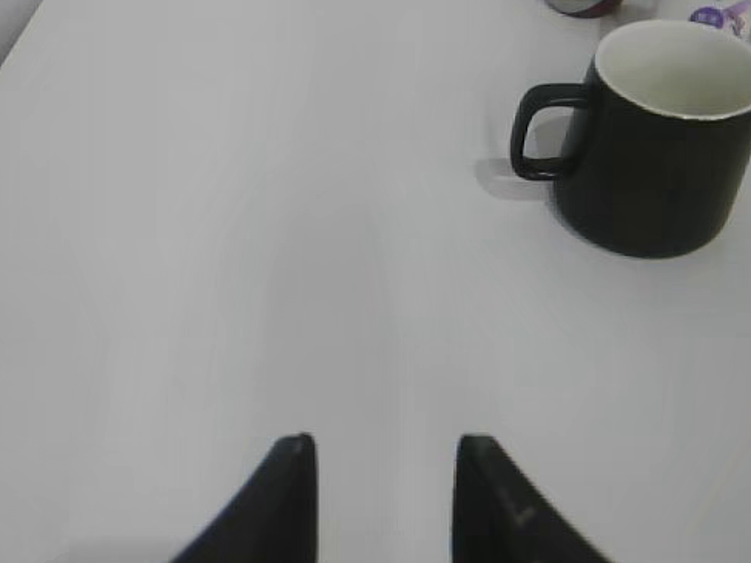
Operator: Tell me where the dark mug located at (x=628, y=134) is, measured from the fingertips: x, y, z in inches, camera axes x right, y down, z forward.
Robot: (4.7, -4.0, 9.2)
Operator: The handle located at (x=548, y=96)'s position minus the fingertip position, in camera axes x right, y down, z forward, units of inches: what is it?
Robot: (3.5, -5.0, 10.3)
